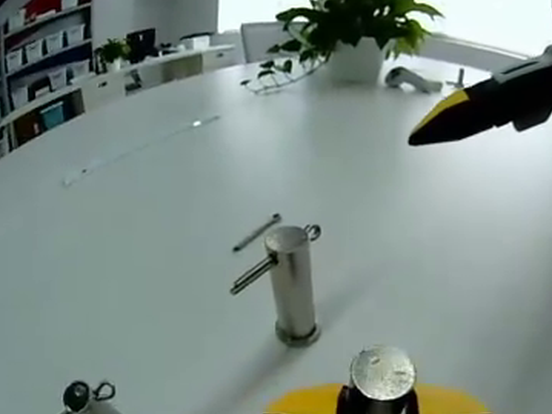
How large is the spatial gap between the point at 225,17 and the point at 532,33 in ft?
11.393

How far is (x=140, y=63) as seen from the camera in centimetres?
268.4

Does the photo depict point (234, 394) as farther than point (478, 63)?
No

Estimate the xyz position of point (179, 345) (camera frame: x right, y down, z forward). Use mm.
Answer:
(-61, 76, 173)

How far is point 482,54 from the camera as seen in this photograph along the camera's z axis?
1.763 meters

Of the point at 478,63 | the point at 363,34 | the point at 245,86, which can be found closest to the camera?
the point at 363,34

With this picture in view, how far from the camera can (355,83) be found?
789mm

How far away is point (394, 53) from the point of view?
2.592 ft

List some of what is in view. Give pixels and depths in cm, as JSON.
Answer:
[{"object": "bare silver steel pin", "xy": [380, 394], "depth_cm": 7.9}]

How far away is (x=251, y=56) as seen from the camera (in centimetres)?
156.0

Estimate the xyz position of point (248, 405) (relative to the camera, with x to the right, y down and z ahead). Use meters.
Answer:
(-0.019, 0.094, 0.138)

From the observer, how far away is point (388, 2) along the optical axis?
65.4 centimetres

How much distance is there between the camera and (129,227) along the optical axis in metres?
0.286

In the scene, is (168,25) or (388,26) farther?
(168,25)

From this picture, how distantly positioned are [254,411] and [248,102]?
59.4cm

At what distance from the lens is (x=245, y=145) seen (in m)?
0.429

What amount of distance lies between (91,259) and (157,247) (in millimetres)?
67

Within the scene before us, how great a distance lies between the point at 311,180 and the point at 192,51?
10.355 ft
